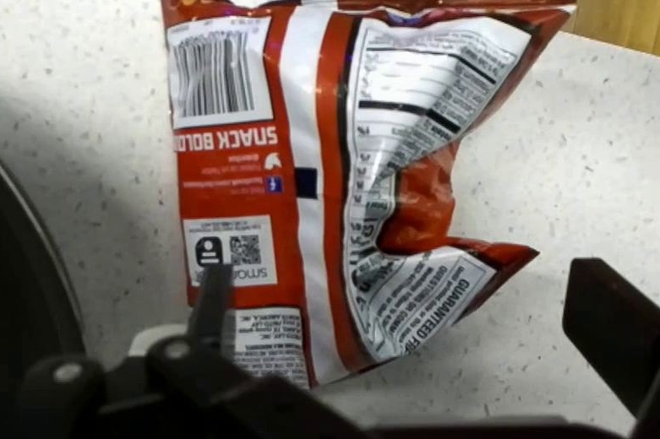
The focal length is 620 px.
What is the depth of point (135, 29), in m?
0.219
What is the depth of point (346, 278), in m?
0.177
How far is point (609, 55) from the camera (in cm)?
25.1
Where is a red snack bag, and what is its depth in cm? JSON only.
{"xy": [333, 84], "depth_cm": 17.5}
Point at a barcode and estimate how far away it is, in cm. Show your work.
Pixel: (209, 55)
Endpoints: (207, 33), (215, 114)
Span in pixels = √((215 − 207)² + (114 − 33)²) = 81 px
Physical span ≈ 2.6 cm
Depth = focal length × physical span ÷ span in pixels = 620 × 2.6 ÷ 81 = 19.9 cm
